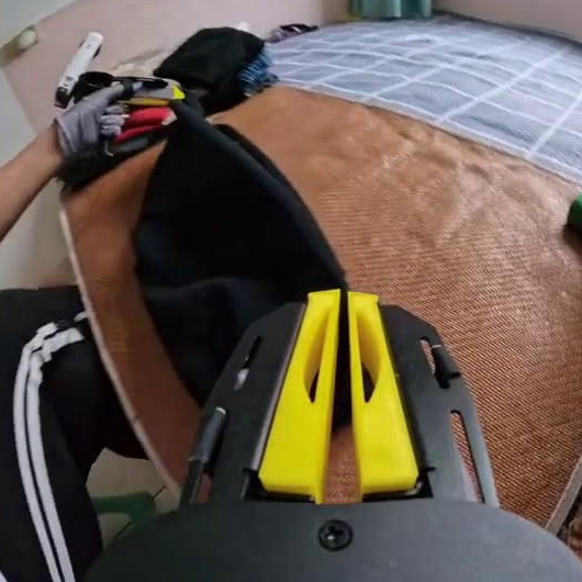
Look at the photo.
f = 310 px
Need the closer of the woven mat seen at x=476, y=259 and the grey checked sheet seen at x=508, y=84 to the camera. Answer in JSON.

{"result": "woven mat"}

